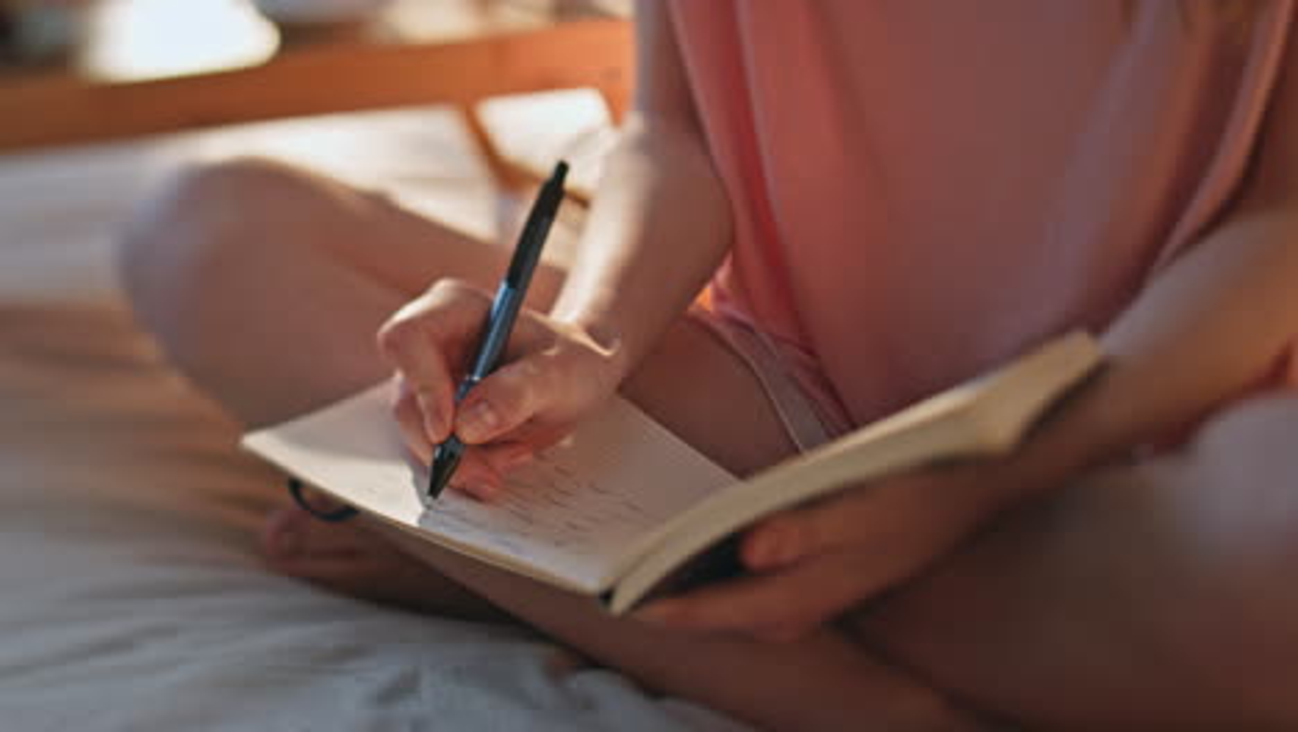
Tell me the distance from the viewpoint to the black pen @ (503, 317). [centimeters]
76.6 cm.
Give me the range from the camera to the open notebook @ (644, 475). [centimeters]
75.7 cm.
What's the length of the vector from the black pen @ (503, 317) to point (985, 45) in centimeters?
19.5 cm.
dist the open notebook @ (644, 475) to point (714, 336) in centimeters?
11.2 cm.
How far off is point (985, 45) from whoever took this picture in centimeters?
80.1 cm.
